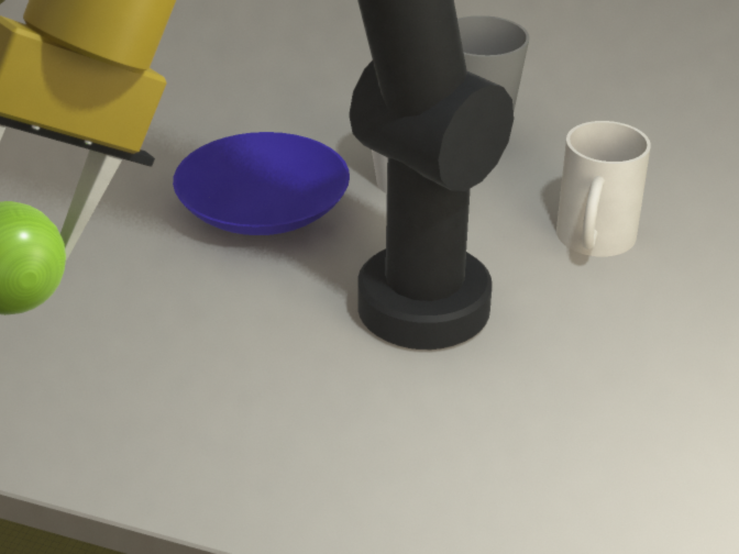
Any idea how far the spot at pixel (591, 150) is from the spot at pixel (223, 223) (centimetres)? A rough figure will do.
Straight line: 33 centimeters.
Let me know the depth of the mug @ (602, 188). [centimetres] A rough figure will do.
That's 113 centimeters.
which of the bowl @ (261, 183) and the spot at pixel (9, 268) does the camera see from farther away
The bowl @ (261, 183), by depth.
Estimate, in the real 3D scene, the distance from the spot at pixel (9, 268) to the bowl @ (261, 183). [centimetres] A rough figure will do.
55 centimeters
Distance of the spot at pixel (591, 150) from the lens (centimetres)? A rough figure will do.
Roughly 120 centimeters.
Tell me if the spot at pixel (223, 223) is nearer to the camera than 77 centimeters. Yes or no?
No.
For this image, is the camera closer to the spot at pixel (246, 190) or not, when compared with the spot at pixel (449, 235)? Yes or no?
No.
